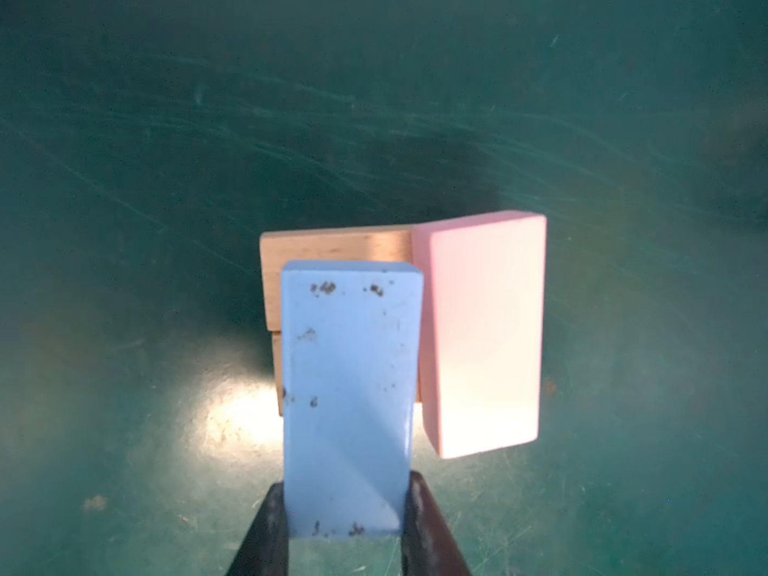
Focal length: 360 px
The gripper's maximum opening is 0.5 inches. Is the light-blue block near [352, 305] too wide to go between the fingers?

yes

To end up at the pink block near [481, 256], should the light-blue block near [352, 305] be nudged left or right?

right

